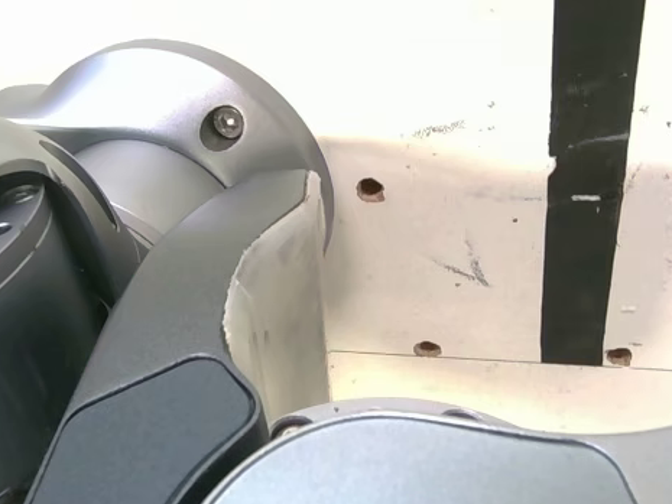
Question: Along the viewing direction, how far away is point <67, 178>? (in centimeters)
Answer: Point <67, 178> is at a depth of 9.2 cm.

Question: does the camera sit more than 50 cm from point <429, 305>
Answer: No.

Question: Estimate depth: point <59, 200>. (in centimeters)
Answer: Point <59, 200> appears at a camera distance of 9.1 cm.

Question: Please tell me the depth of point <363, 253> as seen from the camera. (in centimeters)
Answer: Measured from the camera, point <363, 253> is 19.5 cm away.

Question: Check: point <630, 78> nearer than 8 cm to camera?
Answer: No.

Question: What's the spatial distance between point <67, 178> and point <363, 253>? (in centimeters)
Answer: As the crow flies, point <67, 178> to point <363, 253> is 11.7 cm.

